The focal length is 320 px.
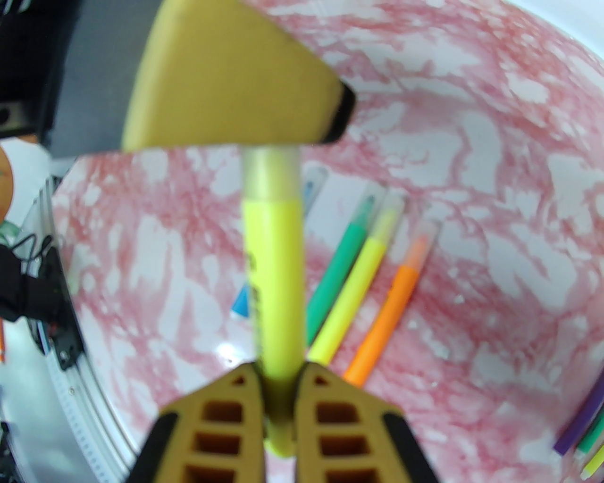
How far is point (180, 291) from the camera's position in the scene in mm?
274

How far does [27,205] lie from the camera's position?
513 mm

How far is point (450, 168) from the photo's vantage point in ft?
0.71

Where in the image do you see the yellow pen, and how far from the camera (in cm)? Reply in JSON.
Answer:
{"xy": [273, 264], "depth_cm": 7.6}

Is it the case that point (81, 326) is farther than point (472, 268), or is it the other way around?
point (81, 326)

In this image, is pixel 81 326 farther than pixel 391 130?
Yes

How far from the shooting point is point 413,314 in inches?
7.62

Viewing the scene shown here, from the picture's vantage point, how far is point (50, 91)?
0.06 metres

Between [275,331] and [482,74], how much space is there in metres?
0.30

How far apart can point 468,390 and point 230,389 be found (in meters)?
0.17

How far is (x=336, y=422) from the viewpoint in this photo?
0.226 ft

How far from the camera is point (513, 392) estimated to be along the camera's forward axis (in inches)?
5.59

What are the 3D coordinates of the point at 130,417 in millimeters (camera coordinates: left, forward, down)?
(157, 250, 196)

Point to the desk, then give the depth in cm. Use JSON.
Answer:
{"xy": [495, 141], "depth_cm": 20.5}

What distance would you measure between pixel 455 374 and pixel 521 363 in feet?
0.17

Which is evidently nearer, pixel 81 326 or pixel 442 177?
pixel 442 177

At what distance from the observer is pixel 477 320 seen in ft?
0.57

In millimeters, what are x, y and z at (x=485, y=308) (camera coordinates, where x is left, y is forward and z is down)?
(-137, 173, 54)

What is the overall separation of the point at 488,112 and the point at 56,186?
69.7cm
